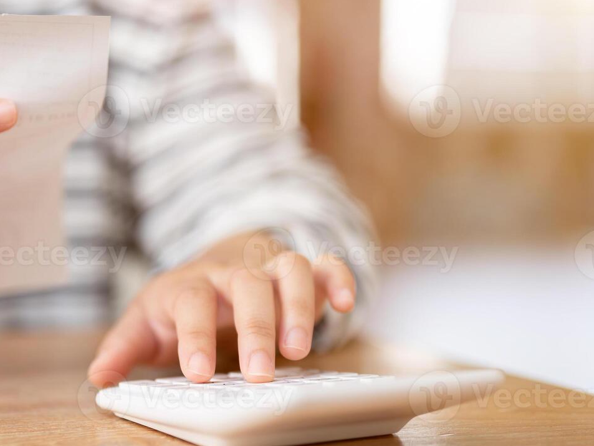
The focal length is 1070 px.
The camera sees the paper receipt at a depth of 51.6 centimeters.
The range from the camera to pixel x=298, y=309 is 47.9 centimeters.
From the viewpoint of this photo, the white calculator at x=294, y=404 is 37.7 centimeters away.
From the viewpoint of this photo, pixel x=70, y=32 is 46.4 centimeters away.
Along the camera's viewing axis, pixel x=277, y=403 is 37.7 centimeters out.
